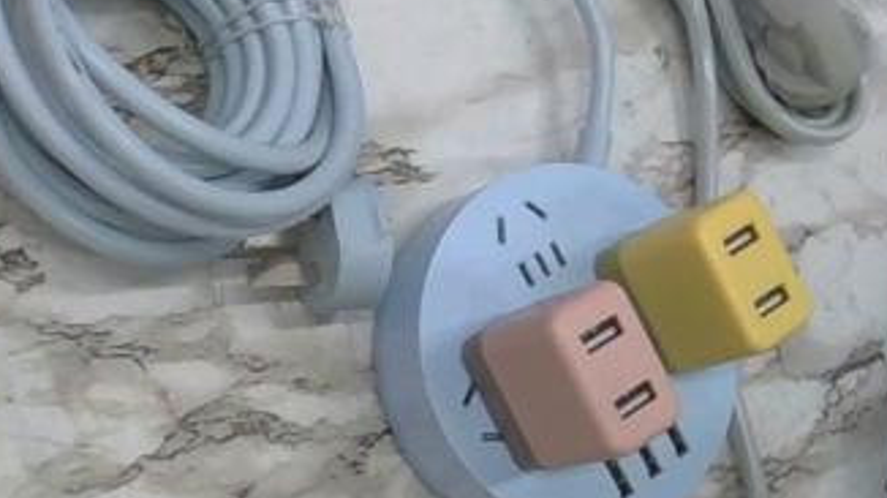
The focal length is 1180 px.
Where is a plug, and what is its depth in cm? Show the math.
Pixel: (711, 281)
Endpoints: (671, 215), (739, 357)
Size in the image = √((739 − 671)² + (357 − 215)²) = 157 px
Actual size ≈ 4.1 cm
Distance from the camera = focal length × actual size ÷ size in the image = 1180 × 4.1 ÷ 157 = 30.8 cm
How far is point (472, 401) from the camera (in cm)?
32.1
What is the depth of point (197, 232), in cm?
27.7
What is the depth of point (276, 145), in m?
0.30
